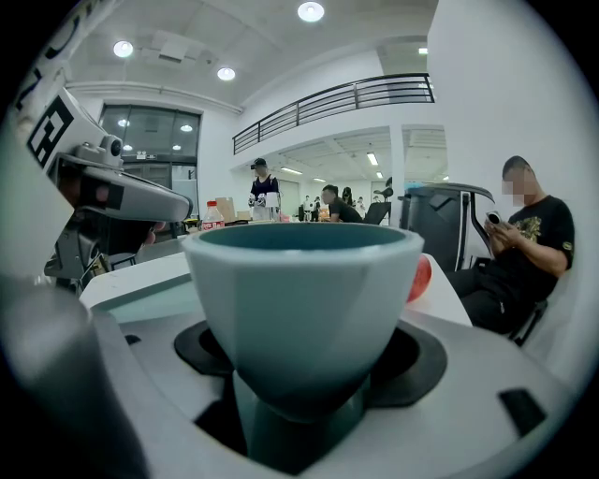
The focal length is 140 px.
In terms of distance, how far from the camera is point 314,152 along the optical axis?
3838 mm

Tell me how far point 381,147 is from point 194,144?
6.10 metres

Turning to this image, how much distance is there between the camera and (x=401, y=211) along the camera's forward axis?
5.254 feet

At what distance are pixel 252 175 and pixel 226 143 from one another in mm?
1684

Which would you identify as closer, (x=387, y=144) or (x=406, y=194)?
(x=406, y=194)

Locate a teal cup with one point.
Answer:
[305,300]

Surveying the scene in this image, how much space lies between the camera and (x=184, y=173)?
3.91 meters

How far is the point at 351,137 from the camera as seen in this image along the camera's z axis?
277.7cm

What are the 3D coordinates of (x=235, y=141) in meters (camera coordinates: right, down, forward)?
(-2.626, -3.717, 4.595)

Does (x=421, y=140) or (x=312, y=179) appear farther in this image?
(x=312, y=179)

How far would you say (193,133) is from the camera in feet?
12.00

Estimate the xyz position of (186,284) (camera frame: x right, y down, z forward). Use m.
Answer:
(-0.220, 0.090, 0.217)

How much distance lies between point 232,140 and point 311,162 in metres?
3.24

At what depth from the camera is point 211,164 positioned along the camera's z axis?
425.1 centimetres

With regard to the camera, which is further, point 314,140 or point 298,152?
point 298,152

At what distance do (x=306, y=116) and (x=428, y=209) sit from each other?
11.680 ft

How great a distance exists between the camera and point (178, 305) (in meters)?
0.16

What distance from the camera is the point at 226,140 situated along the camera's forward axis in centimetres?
440.5
